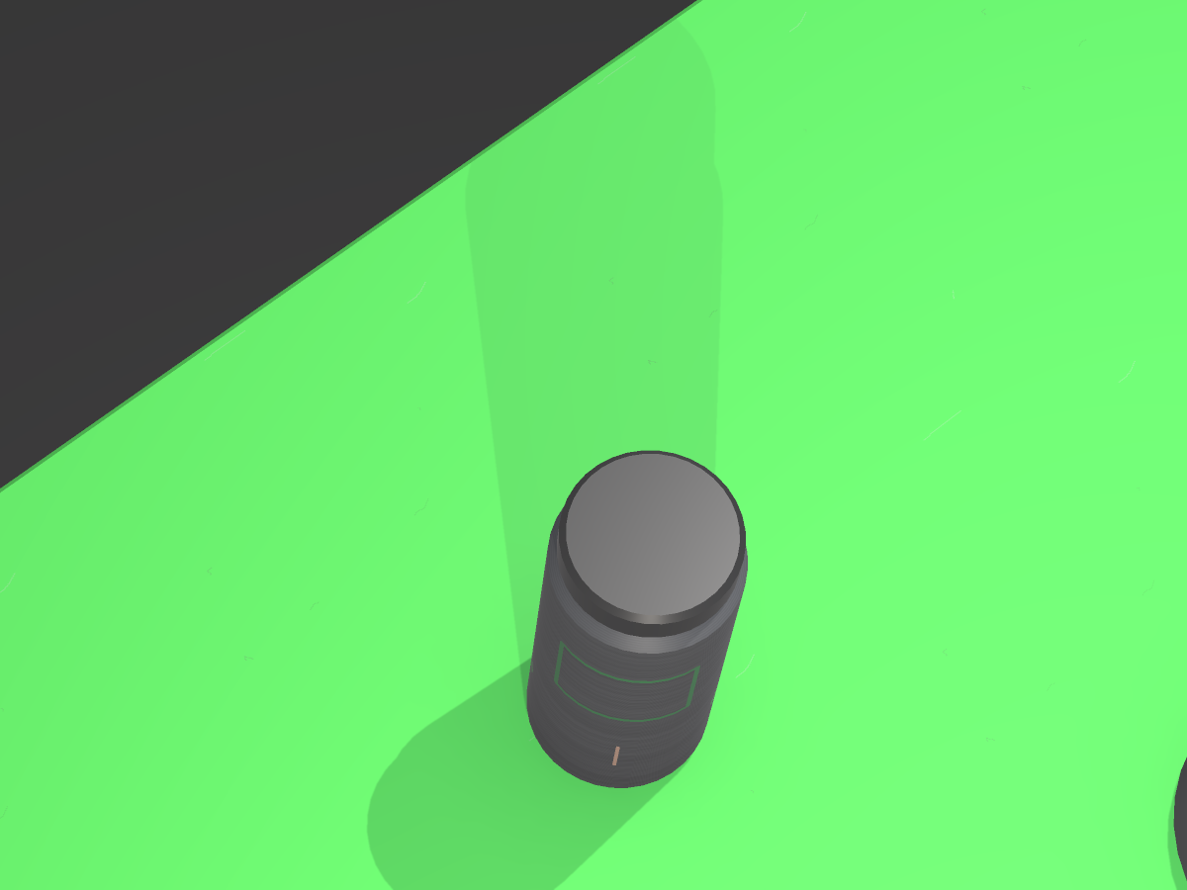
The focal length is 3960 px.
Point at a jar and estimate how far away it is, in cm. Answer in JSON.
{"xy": [635, 617], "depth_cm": 115.1}
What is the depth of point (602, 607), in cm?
115.2
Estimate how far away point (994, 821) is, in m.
1.292
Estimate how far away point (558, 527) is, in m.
1.179
